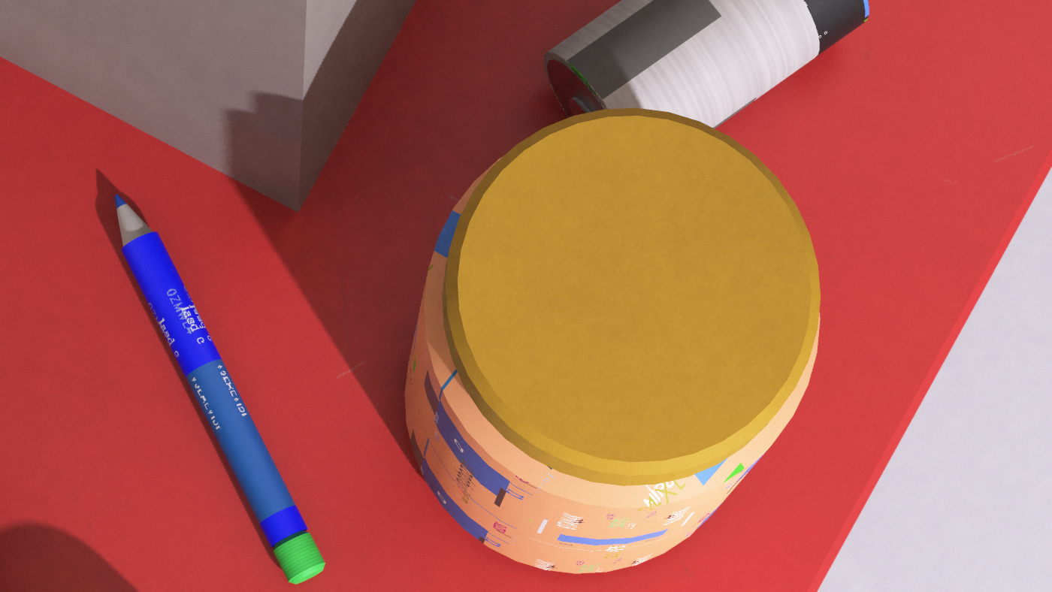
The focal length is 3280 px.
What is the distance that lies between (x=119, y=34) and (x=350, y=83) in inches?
2.19

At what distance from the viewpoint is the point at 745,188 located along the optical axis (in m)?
0.580

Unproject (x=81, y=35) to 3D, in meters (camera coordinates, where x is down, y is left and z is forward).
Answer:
(-0.051, 0.087, 0.641)

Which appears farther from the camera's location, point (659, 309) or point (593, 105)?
point (593, 105)

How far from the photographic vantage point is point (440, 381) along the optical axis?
1.930 ft

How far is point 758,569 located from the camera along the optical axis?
678mm

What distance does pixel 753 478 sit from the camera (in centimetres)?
68.2

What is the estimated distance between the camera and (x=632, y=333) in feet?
1.879

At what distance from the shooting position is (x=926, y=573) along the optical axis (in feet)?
4.362

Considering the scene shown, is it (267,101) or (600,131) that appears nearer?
(600,131)

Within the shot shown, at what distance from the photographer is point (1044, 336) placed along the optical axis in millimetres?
1355

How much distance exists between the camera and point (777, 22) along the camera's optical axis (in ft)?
2.205

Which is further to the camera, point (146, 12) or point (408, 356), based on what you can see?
point (408, 356)

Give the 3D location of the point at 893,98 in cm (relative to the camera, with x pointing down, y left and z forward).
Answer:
(-4.2, -7.9, 70.3)

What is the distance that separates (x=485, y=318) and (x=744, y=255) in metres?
0.047

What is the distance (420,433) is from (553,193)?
0.086 m

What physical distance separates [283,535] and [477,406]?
0.097m

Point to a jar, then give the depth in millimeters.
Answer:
(609, 339), 572 millimeters
